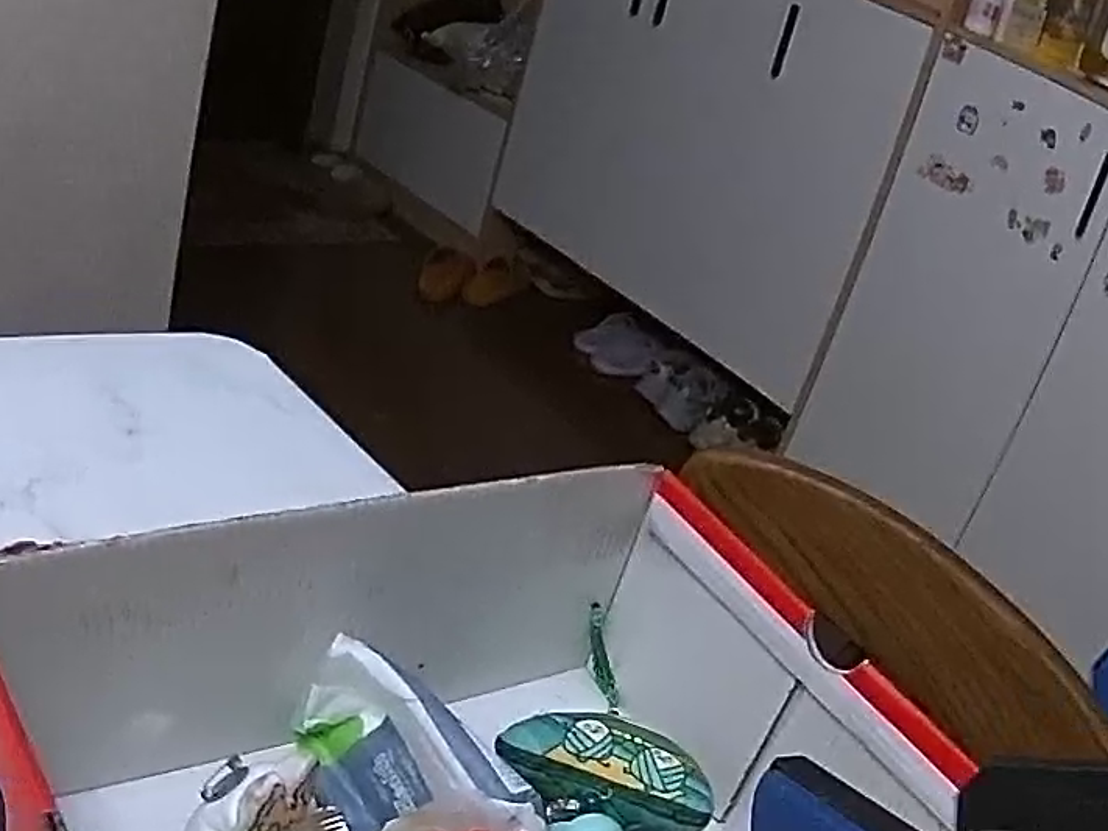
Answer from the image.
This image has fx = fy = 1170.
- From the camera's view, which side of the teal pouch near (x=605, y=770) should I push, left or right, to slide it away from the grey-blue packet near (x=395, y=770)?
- left
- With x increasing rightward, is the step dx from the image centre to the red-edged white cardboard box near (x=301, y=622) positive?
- no
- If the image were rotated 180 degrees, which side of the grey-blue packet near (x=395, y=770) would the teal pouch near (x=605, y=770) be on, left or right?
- left
